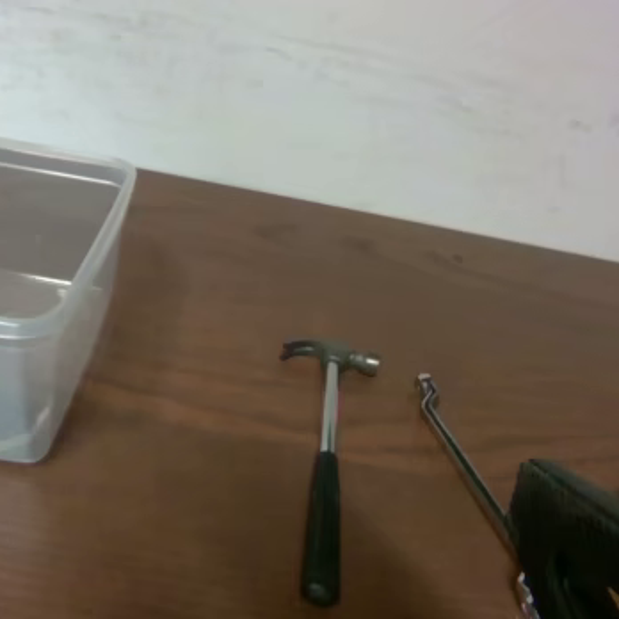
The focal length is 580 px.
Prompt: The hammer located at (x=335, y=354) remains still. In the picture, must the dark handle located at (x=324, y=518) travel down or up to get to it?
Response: up

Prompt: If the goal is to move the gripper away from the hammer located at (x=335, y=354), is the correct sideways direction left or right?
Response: left

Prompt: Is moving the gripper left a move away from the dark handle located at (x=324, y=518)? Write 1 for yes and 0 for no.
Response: 1

